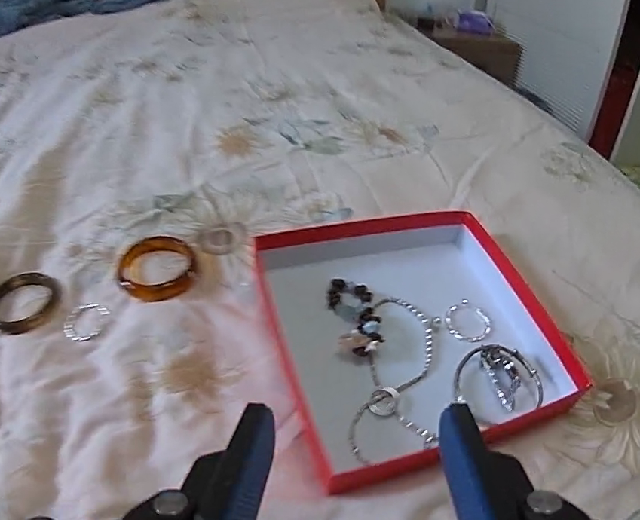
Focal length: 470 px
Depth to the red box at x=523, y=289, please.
36 centimeters
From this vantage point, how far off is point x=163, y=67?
84 centimeters
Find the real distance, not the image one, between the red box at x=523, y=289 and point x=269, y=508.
26 centimeters
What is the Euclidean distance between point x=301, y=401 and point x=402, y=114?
52 centimeters
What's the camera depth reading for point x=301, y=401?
27 centimeters
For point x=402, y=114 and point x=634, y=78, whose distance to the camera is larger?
point x=634, y=78
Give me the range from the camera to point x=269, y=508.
25 centimeters
